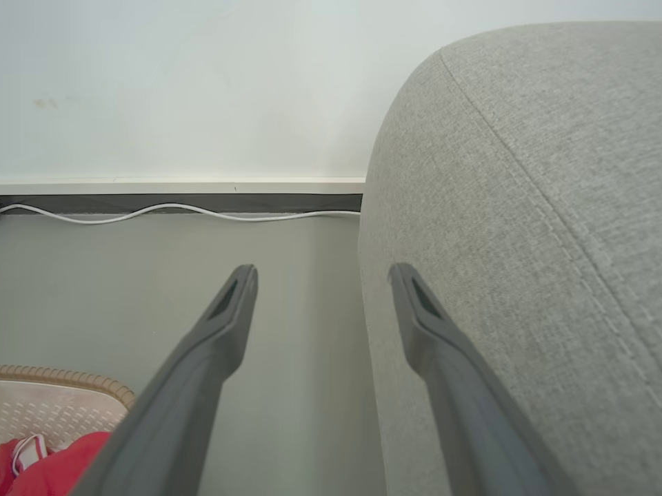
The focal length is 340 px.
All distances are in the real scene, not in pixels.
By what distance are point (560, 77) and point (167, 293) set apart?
445 millimetres

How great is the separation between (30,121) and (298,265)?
0.416 m

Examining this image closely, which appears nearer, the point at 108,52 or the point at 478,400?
the point at 478,400

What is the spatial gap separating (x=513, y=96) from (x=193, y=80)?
377 millimetres

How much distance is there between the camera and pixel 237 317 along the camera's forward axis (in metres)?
0.090

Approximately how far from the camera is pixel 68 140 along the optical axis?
1.486 feet

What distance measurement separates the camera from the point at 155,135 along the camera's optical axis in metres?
0.456

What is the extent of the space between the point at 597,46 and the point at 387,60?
27.1cm

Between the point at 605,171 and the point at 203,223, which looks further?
the point at 203,223

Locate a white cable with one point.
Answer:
(174, 206)

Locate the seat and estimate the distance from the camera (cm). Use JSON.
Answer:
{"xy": [560, 241], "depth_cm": 11.1}

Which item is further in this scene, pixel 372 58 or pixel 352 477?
pixel 372 58

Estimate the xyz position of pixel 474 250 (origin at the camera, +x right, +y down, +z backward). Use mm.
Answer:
(56, 1, -136)

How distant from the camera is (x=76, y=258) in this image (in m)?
0.471

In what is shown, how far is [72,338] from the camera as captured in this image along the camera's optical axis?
1.278 feet

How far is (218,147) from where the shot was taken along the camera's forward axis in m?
0.476

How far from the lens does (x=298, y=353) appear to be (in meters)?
0.386

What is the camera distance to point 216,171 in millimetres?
504

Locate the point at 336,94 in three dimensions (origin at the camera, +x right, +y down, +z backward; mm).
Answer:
(6, -194, -428)
